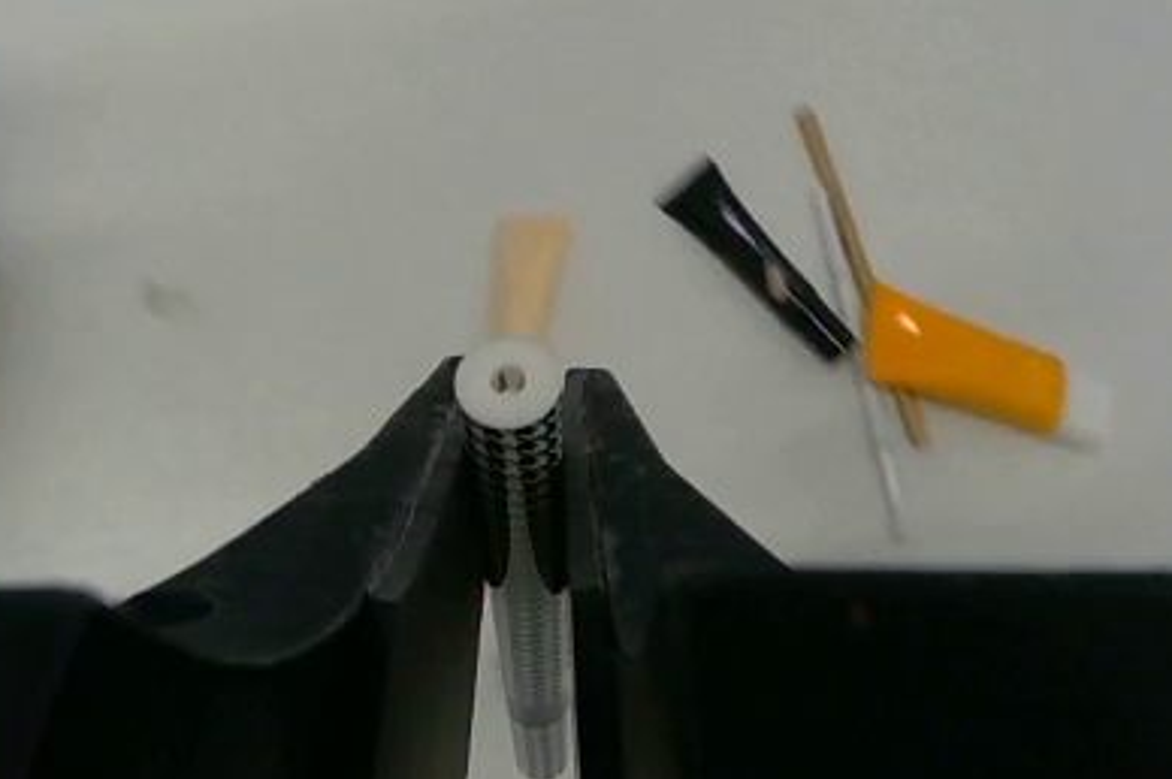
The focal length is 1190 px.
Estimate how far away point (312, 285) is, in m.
0.437
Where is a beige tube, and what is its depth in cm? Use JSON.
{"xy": [530, 243], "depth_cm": 45.8}
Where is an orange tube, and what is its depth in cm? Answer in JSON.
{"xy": [931, 354], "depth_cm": 48.4}
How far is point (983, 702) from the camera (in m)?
0.032
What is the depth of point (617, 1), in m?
0.517
